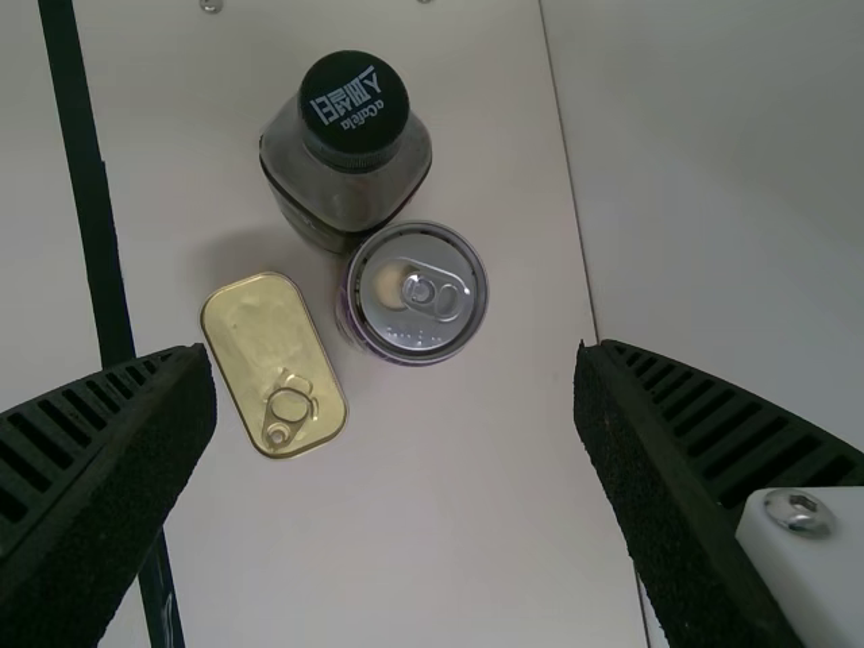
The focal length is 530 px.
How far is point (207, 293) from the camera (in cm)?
32.9
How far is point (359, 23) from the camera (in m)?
0.353
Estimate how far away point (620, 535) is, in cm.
37.7
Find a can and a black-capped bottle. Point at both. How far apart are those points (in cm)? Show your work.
Can: at (412, 300), depth ≈ 20.2 cm
Black-capped bottle: at (346, 149), depth ≈ 18.5 cm
Offset in the image plane ≈ 5.7 cm
Depth offset = 20.2 - 18.5 = 1.7 cm
Straight-line distance = sqrt(offset in the image plane^2 + depth offset^2) = sqrt(5.7^2 + 1.7^2) = 5.9 cm
